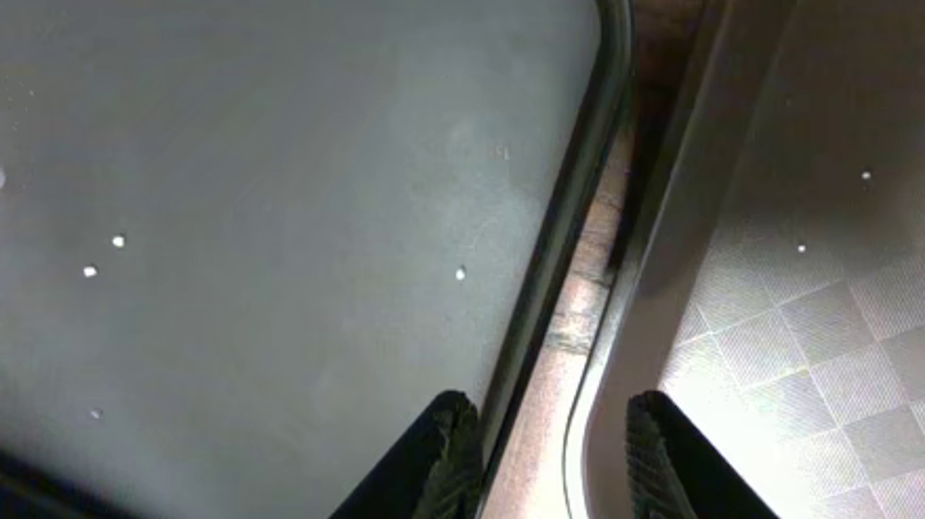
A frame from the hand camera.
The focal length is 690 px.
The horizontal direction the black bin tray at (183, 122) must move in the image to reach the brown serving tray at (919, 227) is right.
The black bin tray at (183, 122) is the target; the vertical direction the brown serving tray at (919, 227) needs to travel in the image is up.
